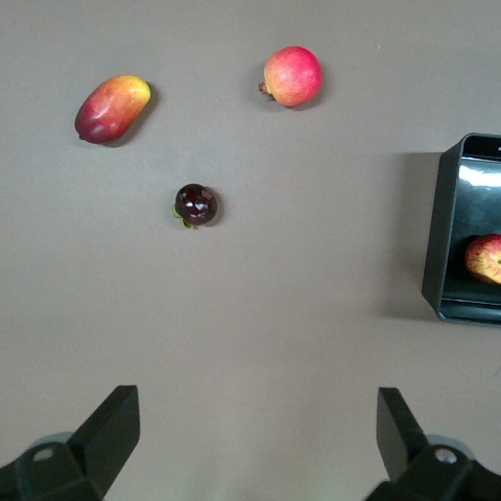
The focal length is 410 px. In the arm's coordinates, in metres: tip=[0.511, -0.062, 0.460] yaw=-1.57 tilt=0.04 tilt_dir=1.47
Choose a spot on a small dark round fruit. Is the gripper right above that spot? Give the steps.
Small dark round fruit: pixel (194, 200)
Where the gripper would land: (290, 269)
Offset right in the picture: about -0.132 m
Offset up in the picture: about 0.106 m
Picture right, in the arm's axes = (cos(yaw), sin(yaw)) = (cos(-1.57), sin(-1.57)) = (0.001, -1.000)
Picture up, in the arm's axes = (-sin(yaw), cos(yaw)) = (1.000, 0.001)
Move = offset right * picture right + offset up * picture up = -0.132 * (0.001, -1.000) + 0.106 * (1.000, 0.001) = (0.106, 0.132) m
New position = tip + move = (0.511, -0.062) + (0.106, 0.132) = (0.617, 0.070) m
Length of the move = sqrt(0.106^2 + 0.132^2) = 0.169 m
Lined up (within 0.02 m)? 0.169 >= 0.02, so no
